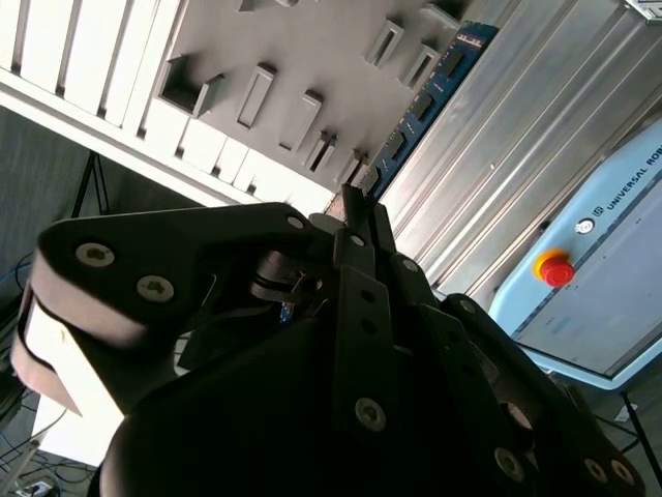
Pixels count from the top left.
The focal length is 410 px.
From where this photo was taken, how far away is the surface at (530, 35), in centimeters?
approx. 34.4 centimetres
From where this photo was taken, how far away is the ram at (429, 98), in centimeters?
approx. 15.3 centimetres
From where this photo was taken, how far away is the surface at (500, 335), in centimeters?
approx. 11.8 centimetres
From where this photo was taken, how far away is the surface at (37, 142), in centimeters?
approx. 126.8 centimetres
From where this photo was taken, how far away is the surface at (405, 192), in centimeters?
approx. 42.2 centimetres
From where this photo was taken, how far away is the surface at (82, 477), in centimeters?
approx. 213.5 centimetres
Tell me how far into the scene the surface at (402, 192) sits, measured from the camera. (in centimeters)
approx. 42.2 centimetres
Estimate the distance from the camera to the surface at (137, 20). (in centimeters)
approx. 34.8 centimetres
